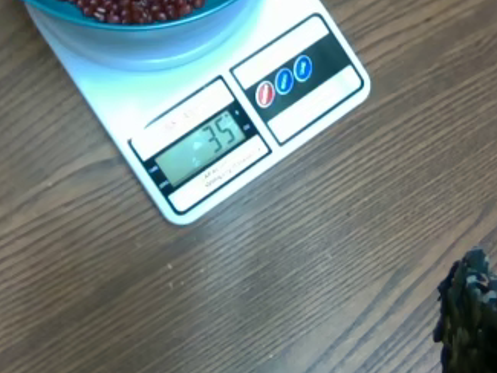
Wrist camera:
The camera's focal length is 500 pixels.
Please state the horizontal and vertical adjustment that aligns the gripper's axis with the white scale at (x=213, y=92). right 0.2 cm, then down 4.0 cm
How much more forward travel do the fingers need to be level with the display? 18.9 cm
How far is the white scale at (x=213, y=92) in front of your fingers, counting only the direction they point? 20.2 cm
